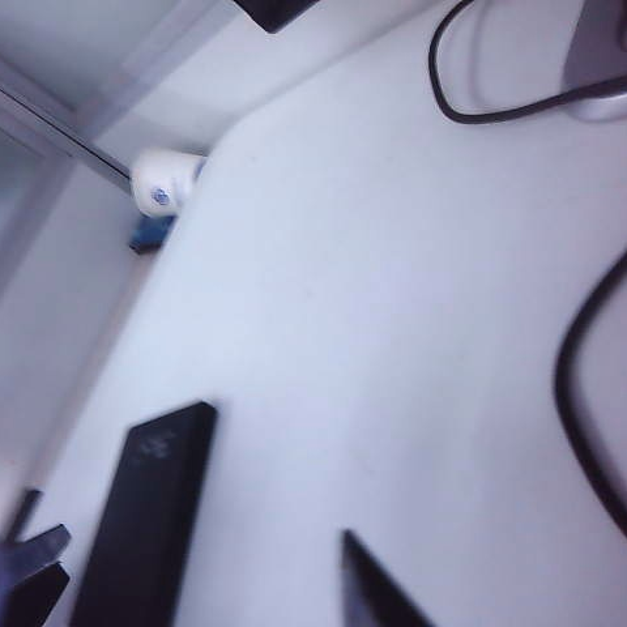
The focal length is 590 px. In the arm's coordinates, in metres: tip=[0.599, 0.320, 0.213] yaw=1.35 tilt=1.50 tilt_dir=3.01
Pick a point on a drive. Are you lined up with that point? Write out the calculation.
Drive: pixel (148, 516)
Where the gripper would land if lowered straight down: below the image
Gap right in the image: about -0.162 m
Gap up in the image: about 0.124 m
Image right, in the arm's axes = (cos(yaw), sin(yaw)) = (cos(1.35), sin(1.35)) = (0.219, 0.976)
Image up, in the arm's axes = (-sin(yaw), cos(yaw)) = (-0.976, 0.219)
Move = gap right * image right + gap up * image up = -0.162 * (0.219, 0.976) + 0.124 * (-0.976, 0.219) = (-0.157, -0.131) m
Target = tip + move = (0.599, 0.320) + (-0.157, -0.131) = (0.442, 0.189) m
Length of the move = sqrt((-0.157)^2 + (-0.131)^2) = 0.204 m
Lined up (within 0.02 m)? 0.204 >= 0.02, so no
